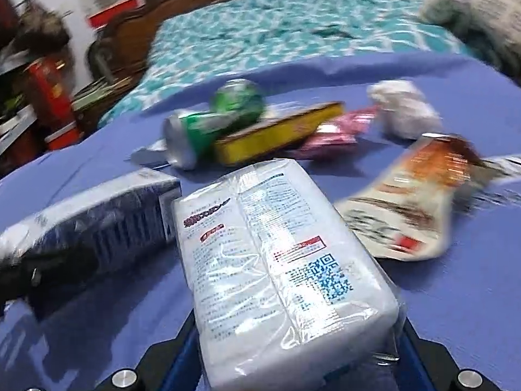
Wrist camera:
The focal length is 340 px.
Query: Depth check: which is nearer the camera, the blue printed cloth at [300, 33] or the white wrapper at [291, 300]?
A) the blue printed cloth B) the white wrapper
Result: B
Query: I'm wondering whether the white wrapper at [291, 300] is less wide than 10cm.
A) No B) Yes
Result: B
